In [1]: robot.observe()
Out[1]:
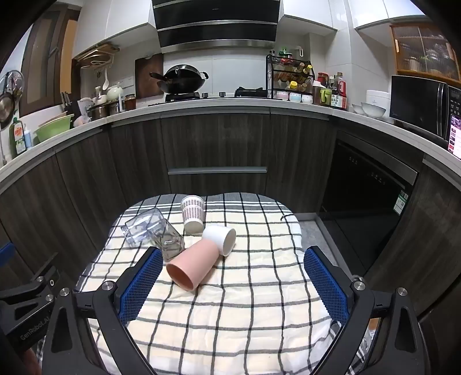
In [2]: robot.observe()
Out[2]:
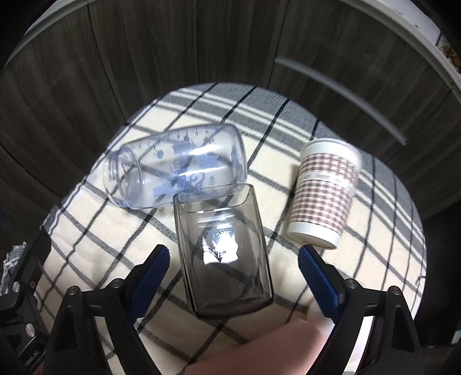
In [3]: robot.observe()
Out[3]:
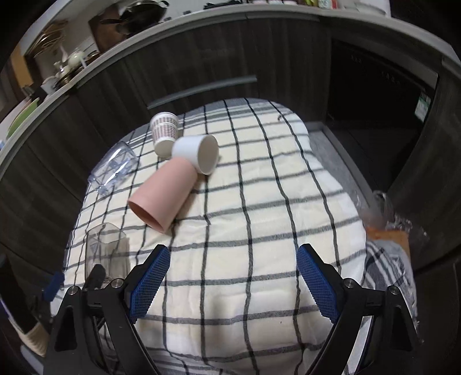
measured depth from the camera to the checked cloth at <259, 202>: 10.3 inches
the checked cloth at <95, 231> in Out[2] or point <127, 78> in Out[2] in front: The checked cloth at <95, 231> in Out[2]
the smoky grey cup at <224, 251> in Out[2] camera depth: 4.4 inches
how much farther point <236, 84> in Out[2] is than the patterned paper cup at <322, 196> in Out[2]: 5.5 inches
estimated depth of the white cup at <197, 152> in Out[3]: 10.4 inches
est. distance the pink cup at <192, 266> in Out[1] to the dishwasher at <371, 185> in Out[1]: 30.0 inches
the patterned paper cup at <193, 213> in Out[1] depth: 18.6 inches
